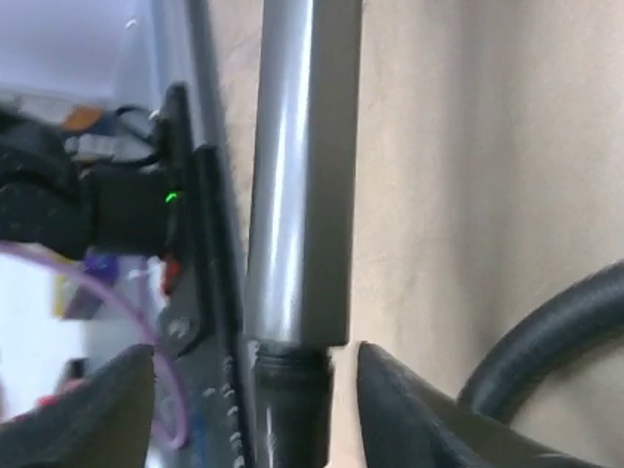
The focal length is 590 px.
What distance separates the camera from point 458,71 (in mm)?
189

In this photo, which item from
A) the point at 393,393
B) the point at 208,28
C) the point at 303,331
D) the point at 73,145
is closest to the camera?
the point at 393,393

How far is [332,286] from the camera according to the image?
137 millimetres

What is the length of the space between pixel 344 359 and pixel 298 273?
110 millimetres

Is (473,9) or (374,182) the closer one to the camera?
(473,9)

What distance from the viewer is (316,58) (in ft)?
0.466

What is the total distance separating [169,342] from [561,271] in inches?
12.22

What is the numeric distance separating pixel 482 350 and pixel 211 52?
304mm

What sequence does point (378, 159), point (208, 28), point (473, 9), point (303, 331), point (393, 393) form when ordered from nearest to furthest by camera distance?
1. point (393, 393)
2. point (303, 331)
3. point (473, 9)
4. point (378, 159)
5. point (208, 28)

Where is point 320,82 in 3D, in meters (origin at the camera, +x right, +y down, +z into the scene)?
(0.002, -0.036, 0.142)

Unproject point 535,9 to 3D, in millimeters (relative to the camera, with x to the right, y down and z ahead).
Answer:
(59, -59, 165)

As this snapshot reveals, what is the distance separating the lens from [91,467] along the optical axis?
0.087 m

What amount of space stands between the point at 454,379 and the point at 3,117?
31.0 cm

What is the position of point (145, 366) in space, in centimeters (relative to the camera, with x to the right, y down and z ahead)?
(-3.8, 3.0, 12.9)

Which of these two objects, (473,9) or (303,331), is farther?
(473,9)

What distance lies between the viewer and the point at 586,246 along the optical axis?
14.6cm

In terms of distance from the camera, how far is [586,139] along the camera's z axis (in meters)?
0.148

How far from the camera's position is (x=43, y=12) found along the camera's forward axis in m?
0.596

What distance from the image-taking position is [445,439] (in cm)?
8.3

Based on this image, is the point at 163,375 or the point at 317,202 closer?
the point at 317,202

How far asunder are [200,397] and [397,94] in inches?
9.53

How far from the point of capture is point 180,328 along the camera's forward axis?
382 millimetres
